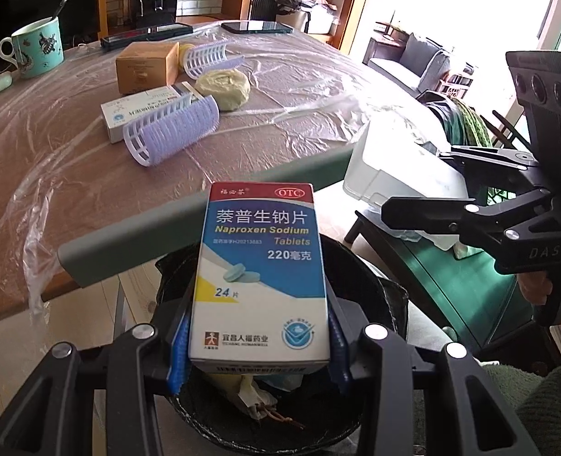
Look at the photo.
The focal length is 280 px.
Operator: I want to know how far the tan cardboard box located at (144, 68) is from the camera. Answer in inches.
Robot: Roughly 8.8 in
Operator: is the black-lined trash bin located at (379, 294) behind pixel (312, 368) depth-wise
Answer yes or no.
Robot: Yes
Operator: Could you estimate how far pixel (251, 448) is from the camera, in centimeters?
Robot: Roughly 17.3 cm
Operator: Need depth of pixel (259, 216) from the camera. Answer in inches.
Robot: Roughly 4.3 in
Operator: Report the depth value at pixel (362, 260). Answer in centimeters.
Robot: Roughly 30.2 cm
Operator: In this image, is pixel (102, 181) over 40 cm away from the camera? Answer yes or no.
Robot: No
